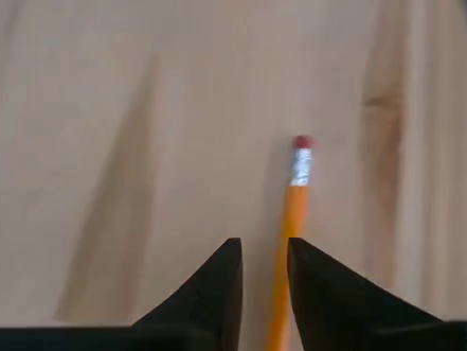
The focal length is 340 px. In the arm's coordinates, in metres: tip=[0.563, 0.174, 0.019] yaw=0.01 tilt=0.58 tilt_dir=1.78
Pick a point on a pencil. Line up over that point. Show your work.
Pencil: pixel (293, 202)
Where the gripper would land: (271, 252)
Error right in the image ≈ 0.008 m
Error up in the image ≈ 0.016 m
Image right, in the arm's axes = (cos(yaw), sin(yaw)) = (cos(0.01), sin(0.01)) = (1.000, 0.010)
Image up, in the arm's axes = (-sin(yaw), cos(yaw)) = (-0.010, 1.000)
Move = error right × image right + error up × image up = 0.008 × (1.000, 0.010) + 0.016 × (-0.010, 1.000) = (0.008, 0.016) m
Target = tip + move = (0.563, 0.174) + (0.008, 0.016) = (0.571, 0.190) m
Distance to move = √(0.008² + 0.016²) = 0.018 m
Lined up to begin with (within 0.02 m)? 0.018 < 0.02, so yes
